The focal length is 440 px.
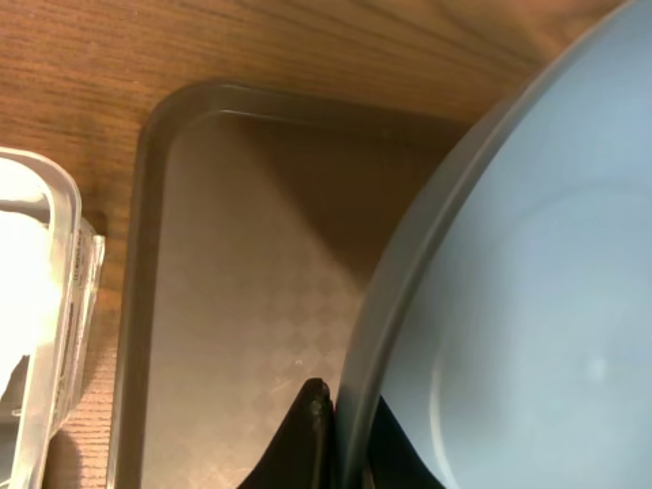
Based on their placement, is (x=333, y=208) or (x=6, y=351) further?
(x=333, y=208)

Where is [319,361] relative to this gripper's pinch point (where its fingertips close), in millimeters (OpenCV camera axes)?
(-6, 38, 176)

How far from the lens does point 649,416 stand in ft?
0.451

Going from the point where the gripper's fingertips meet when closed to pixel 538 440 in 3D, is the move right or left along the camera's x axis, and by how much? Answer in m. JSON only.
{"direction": "right", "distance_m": 0.060}

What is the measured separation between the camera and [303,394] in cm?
8.4

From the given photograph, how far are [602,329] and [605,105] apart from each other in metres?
0.064

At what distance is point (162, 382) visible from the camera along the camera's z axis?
0.808 feet

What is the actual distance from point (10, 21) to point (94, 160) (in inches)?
3.44

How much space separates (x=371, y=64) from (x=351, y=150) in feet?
0.211

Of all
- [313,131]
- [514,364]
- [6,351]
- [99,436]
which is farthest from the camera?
[313,131]

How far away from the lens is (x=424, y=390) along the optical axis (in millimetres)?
110

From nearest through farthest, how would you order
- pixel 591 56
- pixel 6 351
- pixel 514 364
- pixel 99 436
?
pixel 591 56, pixel 514 364, pixel 6 351, pixel 99 436

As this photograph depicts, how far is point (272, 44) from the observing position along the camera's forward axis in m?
0.284

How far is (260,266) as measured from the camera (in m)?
0.267

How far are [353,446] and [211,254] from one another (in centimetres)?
20.5

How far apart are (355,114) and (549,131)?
0.657ft

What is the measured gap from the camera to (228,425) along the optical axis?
0.253m

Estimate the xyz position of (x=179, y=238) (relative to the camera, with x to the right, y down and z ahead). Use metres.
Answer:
(-0.084, -0.004, 0.256)

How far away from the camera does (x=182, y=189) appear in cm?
25.9

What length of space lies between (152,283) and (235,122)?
4.20 inches

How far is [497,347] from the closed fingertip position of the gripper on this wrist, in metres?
0.049

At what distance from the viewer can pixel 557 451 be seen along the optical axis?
0.128 m

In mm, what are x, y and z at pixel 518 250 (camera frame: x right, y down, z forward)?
(50, 2, 113)

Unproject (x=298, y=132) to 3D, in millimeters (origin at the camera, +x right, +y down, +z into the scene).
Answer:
(-17, -71, 281)

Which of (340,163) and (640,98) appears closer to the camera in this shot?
(640,98)

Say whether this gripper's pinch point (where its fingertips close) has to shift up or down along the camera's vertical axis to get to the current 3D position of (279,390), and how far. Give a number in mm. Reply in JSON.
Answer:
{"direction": "down", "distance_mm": 53}
